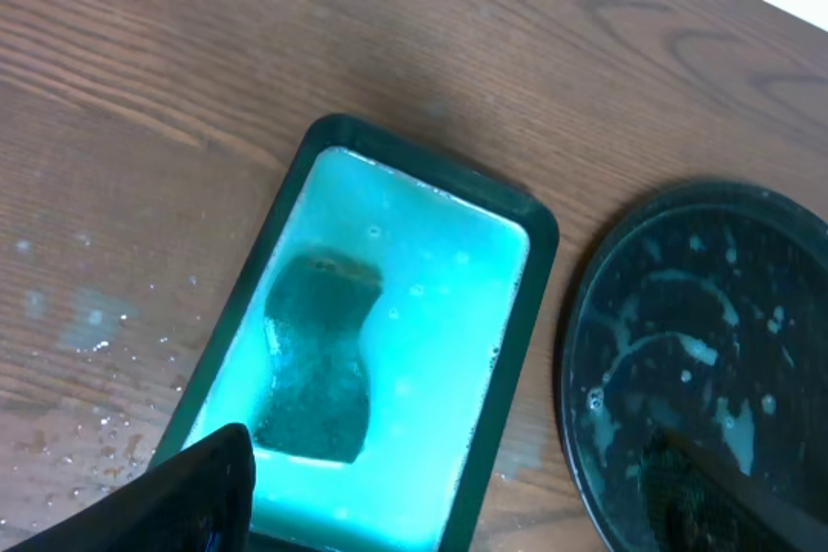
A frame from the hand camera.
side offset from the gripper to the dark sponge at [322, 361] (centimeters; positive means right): -8
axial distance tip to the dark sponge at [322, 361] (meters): 0.18
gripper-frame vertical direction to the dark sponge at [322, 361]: down
